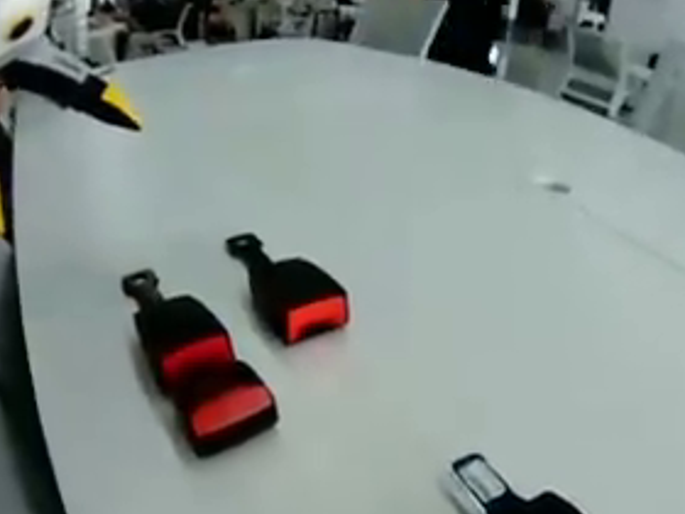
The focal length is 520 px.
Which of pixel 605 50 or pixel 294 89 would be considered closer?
pixel 294 89

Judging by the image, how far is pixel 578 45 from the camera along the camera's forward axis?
109.91 inches

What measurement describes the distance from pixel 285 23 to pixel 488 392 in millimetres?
5379

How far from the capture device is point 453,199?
1.878ft

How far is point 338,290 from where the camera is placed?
34.9 cm

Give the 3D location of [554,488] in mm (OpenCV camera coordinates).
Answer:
(115, 122, 243)

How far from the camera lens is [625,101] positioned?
262.8 centimetres

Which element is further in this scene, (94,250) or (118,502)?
(94,250)

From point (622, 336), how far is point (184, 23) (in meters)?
5.318

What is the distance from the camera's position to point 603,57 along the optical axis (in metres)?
2.658

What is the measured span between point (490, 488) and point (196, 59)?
1.594 metres

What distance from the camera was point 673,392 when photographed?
312 mm

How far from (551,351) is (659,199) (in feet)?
1.574

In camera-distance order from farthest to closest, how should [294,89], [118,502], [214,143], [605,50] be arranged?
1. [605,50]
2. [294,89]
3. [214,143]
4. [118,502]

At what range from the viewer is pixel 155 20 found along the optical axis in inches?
185.61

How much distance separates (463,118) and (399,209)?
0.456 meters

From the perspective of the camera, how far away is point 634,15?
4.003 meters

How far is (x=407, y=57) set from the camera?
161.9cm

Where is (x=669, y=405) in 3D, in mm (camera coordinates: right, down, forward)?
(230, 95, 301)

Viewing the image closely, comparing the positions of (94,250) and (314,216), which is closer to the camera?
(94,250)

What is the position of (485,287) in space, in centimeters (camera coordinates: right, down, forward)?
(11.8, 2.3, 41.6)

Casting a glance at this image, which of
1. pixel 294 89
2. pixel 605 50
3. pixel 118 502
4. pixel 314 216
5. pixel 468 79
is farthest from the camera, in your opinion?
pixel 605 50

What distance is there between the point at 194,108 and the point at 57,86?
0.619 m
